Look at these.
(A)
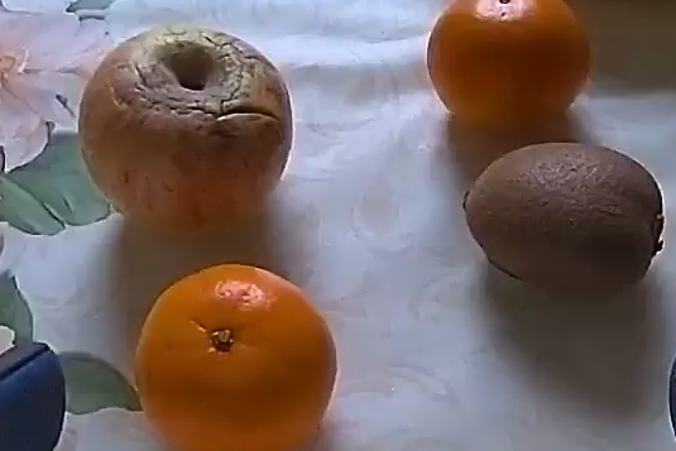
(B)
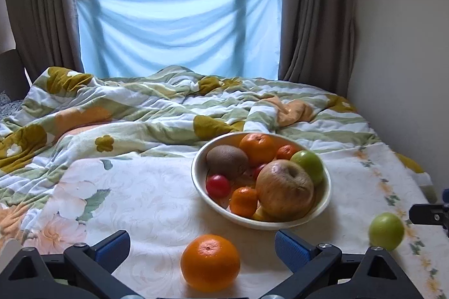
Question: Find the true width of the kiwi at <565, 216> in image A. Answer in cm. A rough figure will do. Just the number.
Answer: 6

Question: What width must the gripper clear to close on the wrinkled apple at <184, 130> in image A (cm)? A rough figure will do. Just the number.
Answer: 7

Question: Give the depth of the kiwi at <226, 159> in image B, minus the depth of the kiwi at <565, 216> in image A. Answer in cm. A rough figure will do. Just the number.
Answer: 5

